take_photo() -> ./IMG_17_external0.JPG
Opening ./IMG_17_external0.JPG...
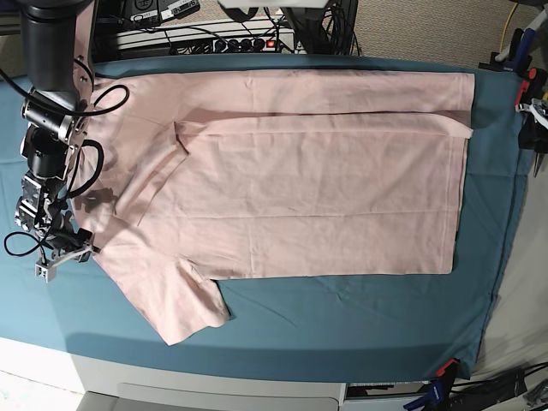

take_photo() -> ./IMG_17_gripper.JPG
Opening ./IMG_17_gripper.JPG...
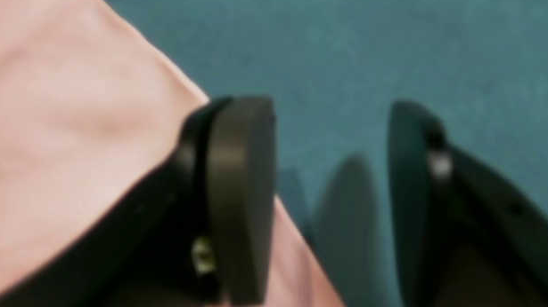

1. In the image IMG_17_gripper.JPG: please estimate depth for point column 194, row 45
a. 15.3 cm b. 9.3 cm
a.
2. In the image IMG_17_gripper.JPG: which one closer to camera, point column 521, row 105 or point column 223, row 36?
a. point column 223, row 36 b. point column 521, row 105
b.
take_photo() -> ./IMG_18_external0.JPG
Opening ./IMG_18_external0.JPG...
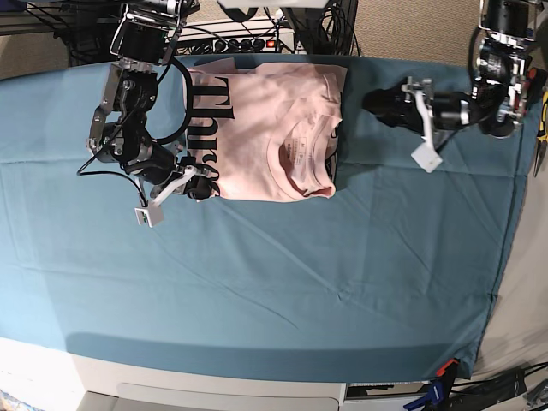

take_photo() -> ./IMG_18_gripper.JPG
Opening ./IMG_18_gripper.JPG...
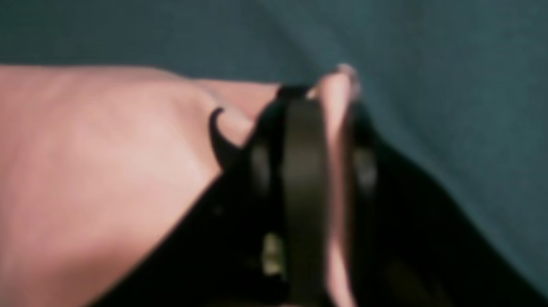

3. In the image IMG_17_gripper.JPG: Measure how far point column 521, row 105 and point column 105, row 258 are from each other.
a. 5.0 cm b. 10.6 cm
b.
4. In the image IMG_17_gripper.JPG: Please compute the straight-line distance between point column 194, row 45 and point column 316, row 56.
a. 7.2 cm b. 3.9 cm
b.
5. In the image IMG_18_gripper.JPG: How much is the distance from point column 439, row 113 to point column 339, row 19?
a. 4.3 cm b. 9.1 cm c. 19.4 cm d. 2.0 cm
a.
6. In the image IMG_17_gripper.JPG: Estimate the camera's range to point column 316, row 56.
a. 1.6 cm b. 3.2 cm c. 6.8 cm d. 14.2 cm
d.
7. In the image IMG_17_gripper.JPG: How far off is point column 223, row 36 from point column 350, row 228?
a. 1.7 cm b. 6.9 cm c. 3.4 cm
b.
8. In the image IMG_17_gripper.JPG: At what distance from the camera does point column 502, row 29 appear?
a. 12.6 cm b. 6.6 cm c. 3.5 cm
a.
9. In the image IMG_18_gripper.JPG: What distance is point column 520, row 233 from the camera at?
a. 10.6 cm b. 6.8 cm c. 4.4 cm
a.
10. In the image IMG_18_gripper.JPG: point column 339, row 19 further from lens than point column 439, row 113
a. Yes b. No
a.
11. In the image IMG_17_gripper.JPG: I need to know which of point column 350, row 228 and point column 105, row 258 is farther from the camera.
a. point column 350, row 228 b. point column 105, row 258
a.
